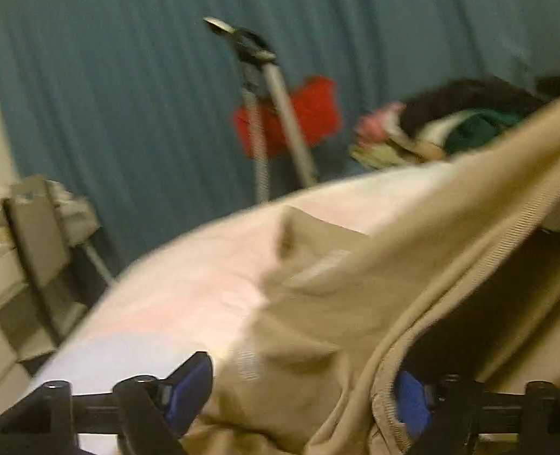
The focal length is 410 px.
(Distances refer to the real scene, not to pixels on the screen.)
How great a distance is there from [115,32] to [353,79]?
1.08 meters

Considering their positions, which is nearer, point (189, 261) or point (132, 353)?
point (132, 353)

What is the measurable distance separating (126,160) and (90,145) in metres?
0.21

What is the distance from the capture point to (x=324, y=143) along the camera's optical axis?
158.2 cm

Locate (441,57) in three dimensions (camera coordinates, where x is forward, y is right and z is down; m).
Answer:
(1.509, 0.671, -0.730)

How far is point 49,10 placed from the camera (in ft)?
5.02

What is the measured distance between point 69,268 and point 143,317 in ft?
4.13

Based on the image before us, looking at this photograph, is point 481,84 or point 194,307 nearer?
point 194,307

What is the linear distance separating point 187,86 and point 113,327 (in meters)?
1.40

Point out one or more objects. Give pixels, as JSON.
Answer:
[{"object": "tan garment", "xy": [430, 276]}]

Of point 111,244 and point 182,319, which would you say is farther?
point 111,244

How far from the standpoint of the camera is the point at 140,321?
1.480ft

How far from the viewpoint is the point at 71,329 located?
1.27 meters

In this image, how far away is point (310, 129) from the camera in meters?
1.30

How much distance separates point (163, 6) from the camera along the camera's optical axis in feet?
5.00

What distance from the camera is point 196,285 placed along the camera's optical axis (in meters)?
0.49

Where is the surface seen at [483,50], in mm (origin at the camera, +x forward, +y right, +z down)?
(1449, 853, -772)

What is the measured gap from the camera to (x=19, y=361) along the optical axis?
3.492ft
